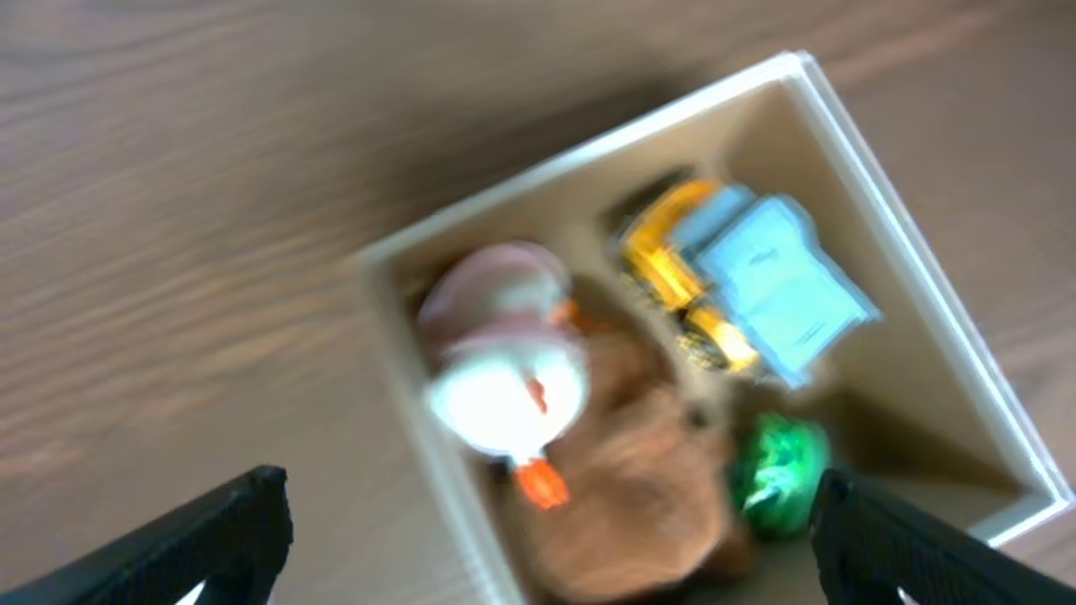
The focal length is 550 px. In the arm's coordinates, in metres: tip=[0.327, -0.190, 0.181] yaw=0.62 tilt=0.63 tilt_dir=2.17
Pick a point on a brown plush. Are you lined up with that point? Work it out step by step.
Brown plush: pixel (641, 528)
Spot straight below the gripper: (534, 447)
Error right in the image ≈ 0.041 m
Error up in the image ≈ -0.030 m
Image right, in the arm's axes = (cos(yaw), sin(yaw)) = (cos(0.62), sin(0.62)) = (0.814, 0.581)
Image up, in the arm's axes = (-sin(yaw), cos(yaw)) = (-0.581, 0.814)
Move = error right × image right + error up × image up = 0.041 × (0.814, 0.581) + (-0.030) × (-0.581, 0.814) = (0.051, -0.001) m
Target = tip + move = (0.327, -0.190) + (0.051, -0.001) = (0.378, -0.191) m
Distance to move = √(0.051² + (-0.001)²) = 0.051 m
Lined up (within 0.02 m)? 0.051 ≥ 0.02, so no
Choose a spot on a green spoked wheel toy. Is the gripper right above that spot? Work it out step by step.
Green spoked wheel toy: pixel (779, 469)
Spot straight below the gripper: (534, 447)
Error right in the image ≈ 0.115 m
Error up in the image ≈ -0.015 m
Image right, in the arm's axes = (cos(yaw), sin(yaw)) = (cos(0.62), sin(0.62)) = (0.814, 0.581)
Image up, in the arm's axes = (-sin(yaw), cos(yaw)) = (-0.581, 0.814)
Move = error right × image right + error up × image up = 0.115 × (0.814, 0.581) + (-0.015) × (-0.581, 0.814) = (0.102, 0.055) m
Target = tip + move = (0.327, -0.190) + (0.102, 0.055) = (0.429, -0.135) m
Distance to move = √(0.102² + 0.055²) = 0.116 m
Lined up (within 0.02 m)? 0.116 ≥ 0.02, so no
